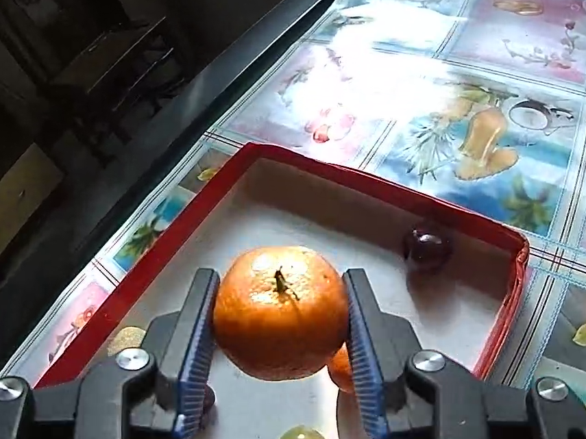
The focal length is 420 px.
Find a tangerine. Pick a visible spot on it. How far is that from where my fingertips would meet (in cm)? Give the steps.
Where the fingertips would meet: at (281, 292), depth ~ 12.9 cm
Tangerine: at (280, 310), depth ~ 9.8 cm
Forward = object depth - fingertip depth = 9.8 - 12.9 = -3.1 cm
Right of the fingertips ~ 0.0 cm
Down from the fingertips ~ -0.4 cm
Straight-line distance = sqrt(forward**2 + right**2 + down**2) = sqrt((-3.1)**2 + 0.0**2 + (-0.4)**2) = 3.1 cm
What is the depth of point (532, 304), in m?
0.186
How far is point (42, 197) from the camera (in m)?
1.548
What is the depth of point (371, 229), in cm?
24.7
